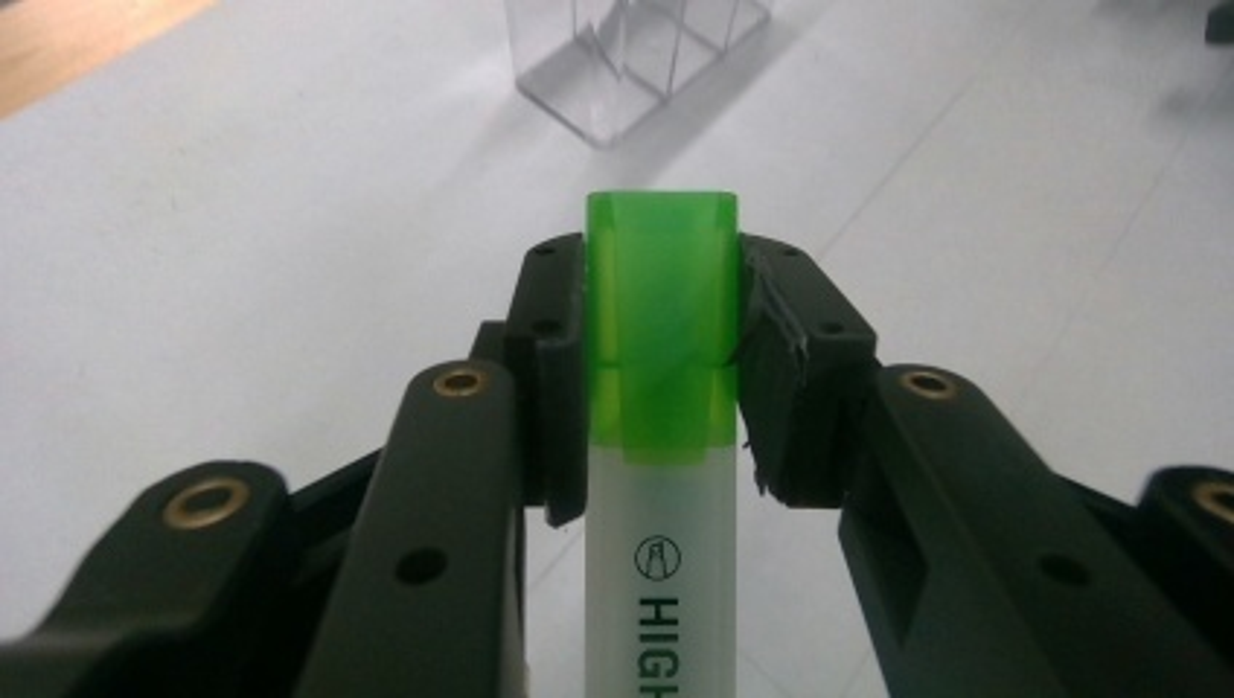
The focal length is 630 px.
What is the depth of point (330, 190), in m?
0.263
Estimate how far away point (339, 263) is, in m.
0.248
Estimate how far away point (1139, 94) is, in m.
0.304
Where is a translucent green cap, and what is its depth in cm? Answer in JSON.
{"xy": [662, 237], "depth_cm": 10.1}
